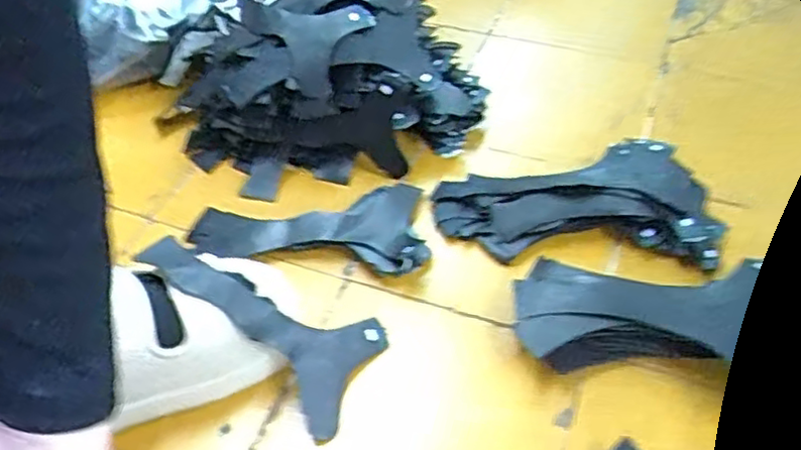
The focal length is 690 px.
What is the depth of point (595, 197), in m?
0.586
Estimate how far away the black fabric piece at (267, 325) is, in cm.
50.2
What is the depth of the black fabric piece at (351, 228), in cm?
60.3
